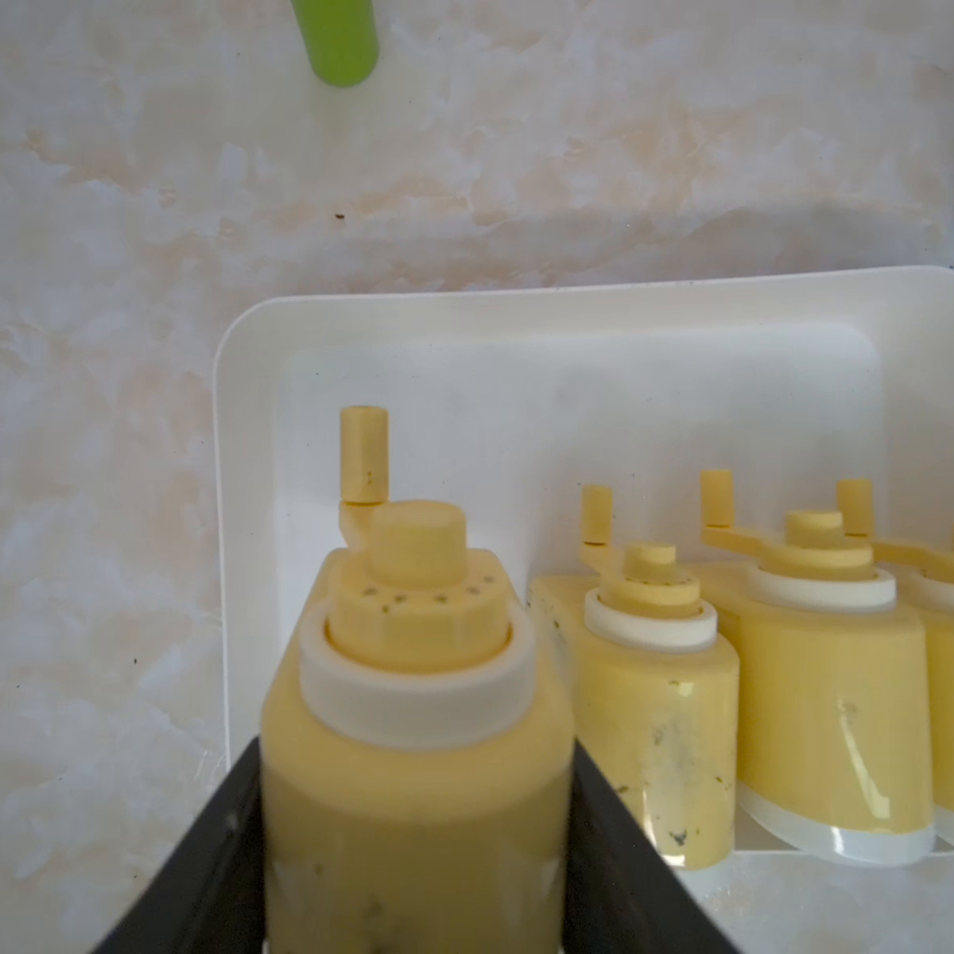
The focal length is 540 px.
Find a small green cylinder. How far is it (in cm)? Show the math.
Position in the image: (340, 42)
Endpoints: (305, 45), (377, 35)
Span in the image = sqrt((377 - 305)^2 + (45 - 35)^2) = 73 px
Actual span: about 2.8 cm
Distance from the camera = focal length * actual span / span in the image = 540 * 2.8 / 73 = 20.7 cm
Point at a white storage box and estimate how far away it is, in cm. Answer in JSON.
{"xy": [569, 323], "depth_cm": 21.1}
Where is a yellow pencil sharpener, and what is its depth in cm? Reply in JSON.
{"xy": [410, 745], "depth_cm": 6.8}
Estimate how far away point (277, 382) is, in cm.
22.5
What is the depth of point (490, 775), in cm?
6.8
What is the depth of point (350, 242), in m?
0.227
